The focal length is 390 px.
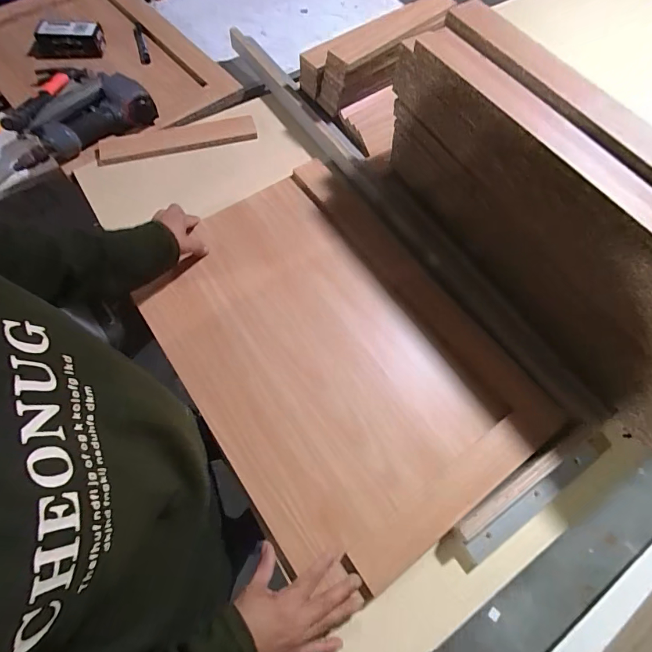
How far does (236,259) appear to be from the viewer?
630 millimetres

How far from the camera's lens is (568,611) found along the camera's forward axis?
1.088 m

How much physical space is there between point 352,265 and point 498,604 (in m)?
1.177

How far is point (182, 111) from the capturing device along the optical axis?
78.0 centimetres

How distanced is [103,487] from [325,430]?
0.323 meters

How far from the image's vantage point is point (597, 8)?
42.75 inches

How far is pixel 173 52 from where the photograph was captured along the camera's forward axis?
33.43 inches

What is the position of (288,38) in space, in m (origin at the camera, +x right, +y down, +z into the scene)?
(-0.088, -0.679, 0.928)

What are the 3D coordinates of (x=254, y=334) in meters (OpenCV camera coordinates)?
(-0.106, 0.013, 0.585)

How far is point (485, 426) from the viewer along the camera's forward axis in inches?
20.68

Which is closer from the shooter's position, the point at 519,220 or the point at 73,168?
the point at 519,220

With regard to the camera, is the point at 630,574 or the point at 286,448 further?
the point at 630,574

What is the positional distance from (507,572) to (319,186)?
0.622 m

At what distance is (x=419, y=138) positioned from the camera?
0.626 meters

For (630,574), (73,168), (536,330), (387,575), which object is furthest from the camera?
(630,574)

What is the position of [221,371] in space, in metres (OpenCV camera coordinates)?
(-0.149, 0.064, 0.562)

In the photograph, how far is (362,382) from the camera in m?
0.564

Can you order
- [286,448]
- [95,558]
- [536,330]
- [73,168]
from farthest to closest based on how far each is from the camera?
1. [73,168]
2. [536,330]
3. [286,448]
4. [95,558]

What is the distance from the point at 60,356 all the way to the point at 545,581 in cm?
146.6

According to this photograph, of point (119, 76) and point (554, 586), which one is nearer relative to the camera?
point (119, 76)

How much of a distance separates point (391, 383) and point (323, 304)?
0.157m

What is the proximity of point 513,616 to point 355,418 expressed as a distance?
1.042m

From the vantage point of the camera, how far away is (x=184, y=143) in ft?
2.401
